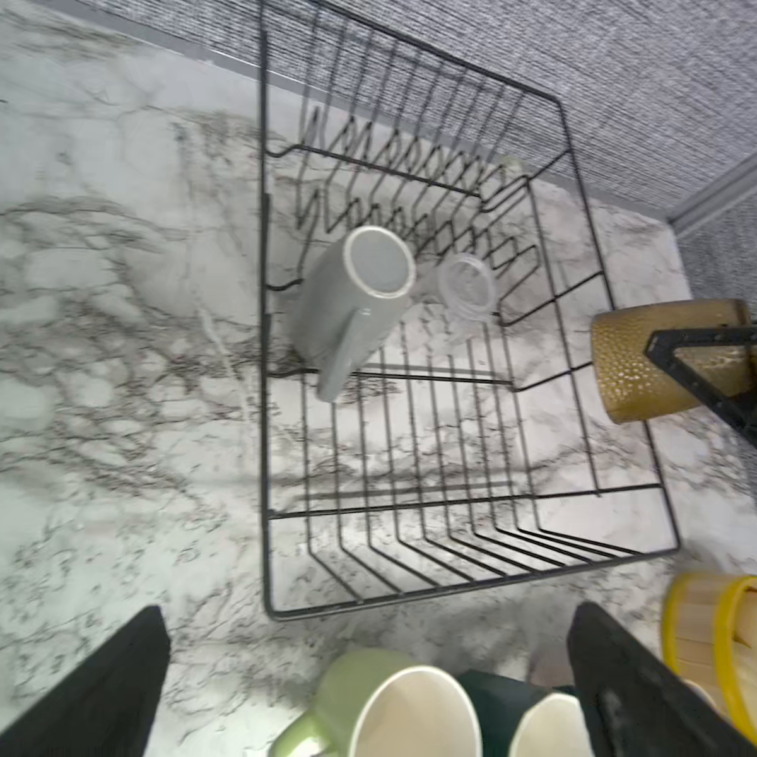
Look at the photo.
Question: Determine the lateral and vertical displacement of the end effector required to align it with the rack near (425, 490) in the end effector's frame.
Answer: Right: 59 mm, down: 168 mm

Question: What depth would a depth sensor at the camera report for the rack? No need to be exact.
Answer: About 390 mm

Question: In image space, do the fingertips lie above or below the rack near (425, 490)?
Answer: Below

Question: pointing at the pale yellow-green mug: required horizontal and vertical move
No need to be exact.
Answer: Right: 21 mm, down: 235 mm

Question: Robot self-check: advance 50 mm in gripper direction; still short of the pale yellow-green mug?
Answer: Yes

